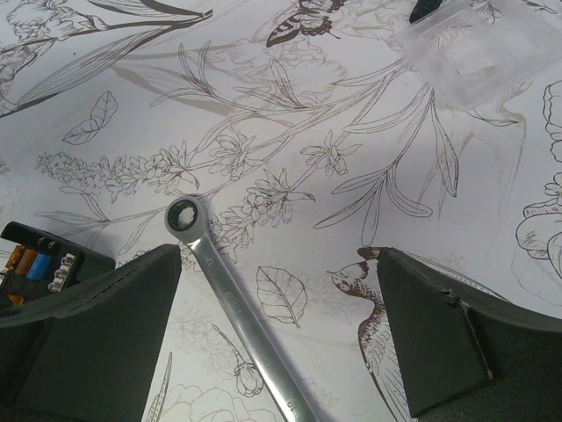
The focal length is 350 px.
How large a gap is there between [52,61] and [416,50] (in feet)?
1.24

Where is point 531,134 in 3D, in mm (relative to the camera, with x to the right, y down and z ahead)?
(172, -55, 237)

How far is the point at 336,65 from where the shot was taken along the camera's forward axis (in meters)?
0.29

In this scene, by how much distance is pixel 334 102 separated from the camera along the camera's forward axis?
28.0 centimetres

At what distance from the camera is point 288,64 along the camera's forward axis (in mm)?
302

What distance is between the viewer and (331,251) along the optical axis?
0.24m

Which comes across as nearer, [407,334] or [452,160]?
[407,334]

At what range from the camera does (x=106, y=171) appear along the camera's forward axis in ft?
1.02

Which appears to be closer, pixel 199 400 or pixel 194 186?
pixel 199 400

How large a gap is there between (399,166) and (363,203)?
0.04 meters

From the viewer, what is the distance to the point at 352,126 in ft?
0.88

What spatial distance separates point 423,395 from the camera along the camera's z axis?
0.10 m

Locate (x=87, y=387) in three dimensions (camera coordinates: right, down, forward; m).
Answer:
(-0.046, 0.041, 0.080)

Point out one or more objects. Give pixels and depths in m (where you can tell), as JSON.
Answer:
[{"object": "silver ratchet wrench", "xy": [228, 300], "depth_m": 0.244}, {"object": "clear plastic cover", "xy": [474, 48]}]

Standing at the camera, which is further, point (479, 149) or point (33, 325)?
point (479, 149)

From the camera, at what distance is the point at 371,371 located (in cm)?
21.5

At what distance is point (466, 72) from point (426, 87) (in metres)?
0.03

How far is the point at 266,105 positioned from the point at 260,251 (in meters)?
0.12
